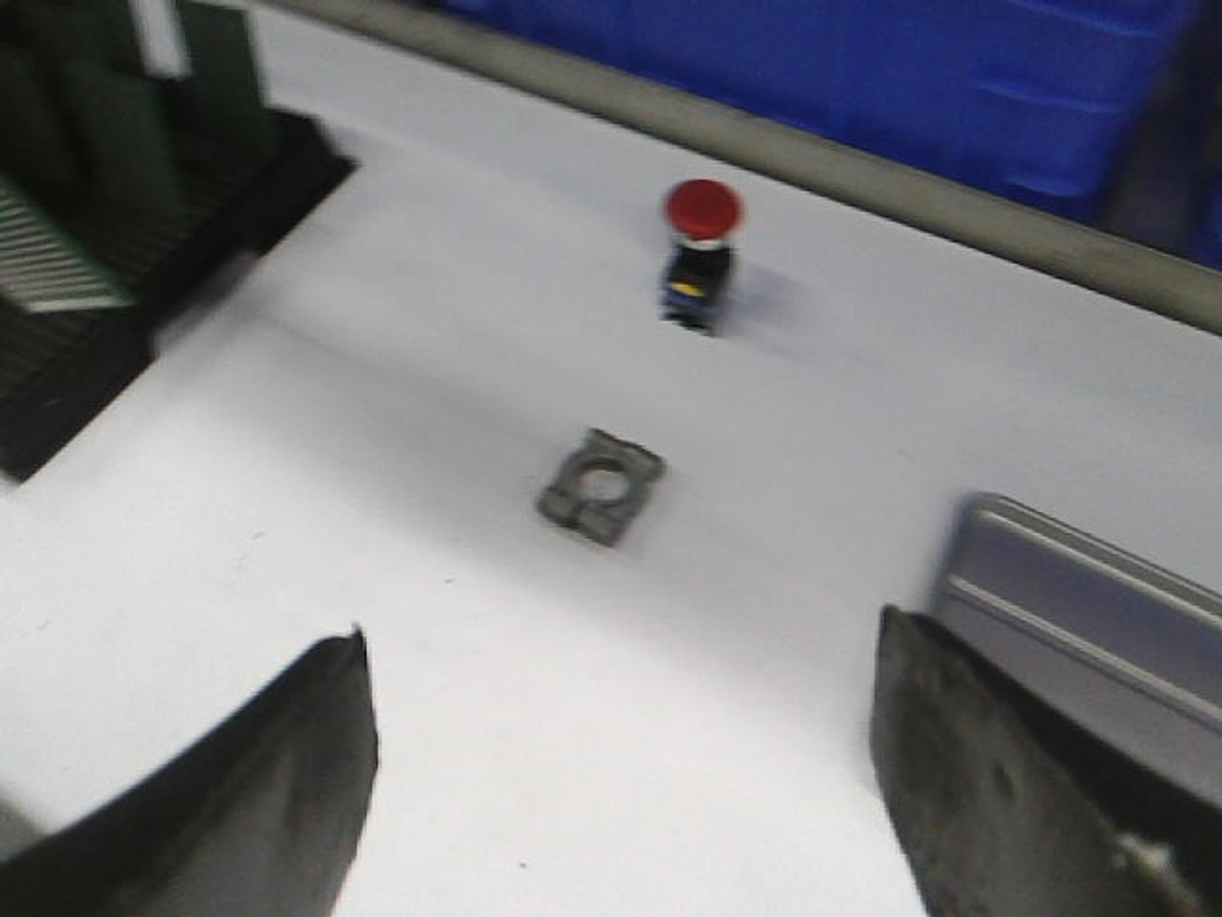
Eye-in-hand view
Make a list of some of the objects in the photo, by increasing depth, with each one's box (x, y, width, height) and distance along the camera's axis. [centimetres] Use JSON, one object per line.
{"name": "gray metal part", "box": [932, 495, 290, 311], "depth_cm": 40.4}
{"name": "gray metal part", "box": [537, 430, 127, 116], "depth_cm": 43.1}
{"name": "black bottle with red cap", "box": [661, 180, 82, 154], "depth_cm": 44.6}
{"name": "blue plastic bin", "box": [449, 0, 752, 218], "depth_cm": 45.6}
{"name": "blue plastic bin", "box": [1191, 181, 31, 88], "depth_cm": 48.2}
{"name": "gray metal part", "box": [263, 0, 959, 332], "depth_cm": 49.3}

